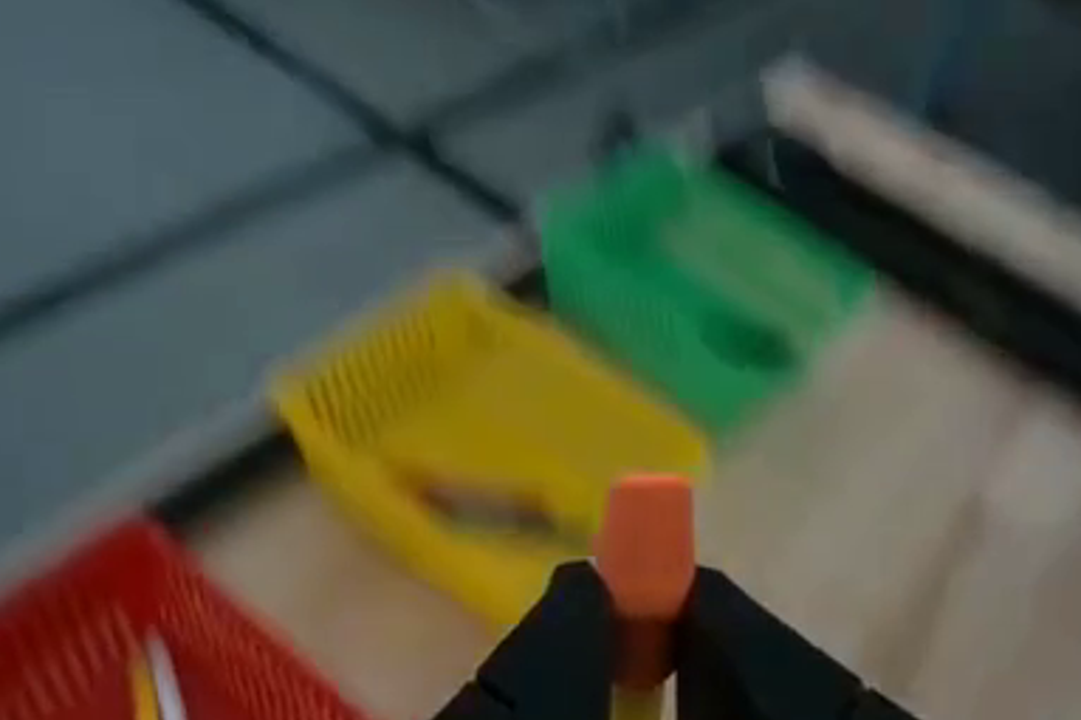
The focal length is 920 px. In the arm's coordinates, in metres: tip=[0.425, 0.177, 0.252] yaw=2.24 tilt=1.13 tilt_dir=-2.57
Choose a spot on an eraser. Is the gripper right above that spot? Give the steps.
Eraser: at (644, 546)
Where the gripper would land: (655, 622)
Gap right in the picture ≈ -0.004 m
Gap up in the picture ≈ 0.001 m
Picture right, in the arm's axes = (cos(yaw), sin(yaw)) = (cos(2.24), sin(2.24)) = (-0.620, 0.784)
Picture up, in the arm's axes = (-sin(yaw), cos(yaw)) = (-0.784, -0.620)
Move = gap right × picture right + gap up × picture up = -0.004 × (-0.620, 0.784) + 0.001 × (-0.784, -0.620) = (0.002, -0.004) m
Target = tip + move = (0.425, 0.177) + (0.002, -0.004) = (0.427, 0.173) m
Distance to move = √(0.002² + (-0.004)²) = 0.004 m
Lined up (within 0.02 m)? 0.004 < 0.02, so yes
